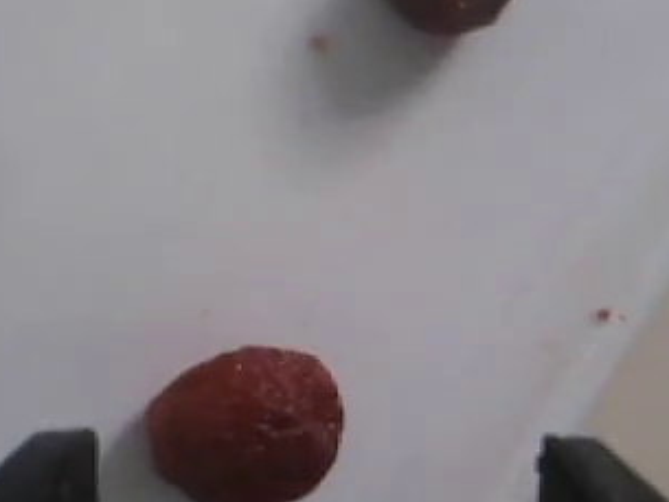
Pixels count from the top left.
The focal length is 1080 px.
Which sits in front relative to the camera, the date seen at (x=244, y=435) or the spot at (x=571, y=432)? Looks like the date seen at (x=244, y=435).
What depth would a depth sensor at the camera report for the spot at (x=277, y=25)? 176 mm from the camera.
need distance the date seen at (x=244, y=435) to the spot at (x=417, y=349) roughly 43 mm
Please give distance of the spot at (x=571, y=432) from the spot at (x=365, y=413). Just about 40 mm.
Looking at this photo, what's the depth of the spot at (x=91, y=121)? Around 166 mm.
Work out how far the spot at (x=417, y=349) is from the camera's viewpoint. Roughly 186 mm from the viewpoint.
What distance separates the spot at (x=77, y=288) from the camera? Somewhere near 165 mm.
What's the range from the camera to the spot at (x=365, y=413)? It's 183 mm away.
